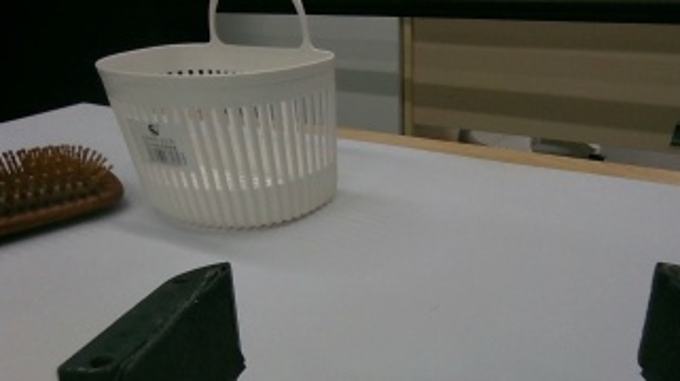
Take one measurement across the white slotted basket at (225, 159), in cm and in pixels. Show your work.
True span ≈ 14.3 cm
Edges: (132, 158), (334, 77)
Apparent span = √((334 − 132)² + (158 − 77)²) = 218 px
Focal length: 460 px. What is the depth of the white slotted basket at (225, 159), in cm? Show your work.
Depth = focal length × true span / apparent span = 460 × 14.3 / 218 = 30.2 cm
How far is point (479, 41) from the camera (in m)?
1.32
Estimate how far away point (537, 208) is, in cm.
33.3
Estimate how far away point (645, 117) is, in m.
1.26
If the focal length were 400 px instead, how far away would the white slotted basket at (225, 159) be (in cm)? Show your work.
Depth = focal length × true span / apparent span = 400 × 14.3 / 218 = 26.2 cm
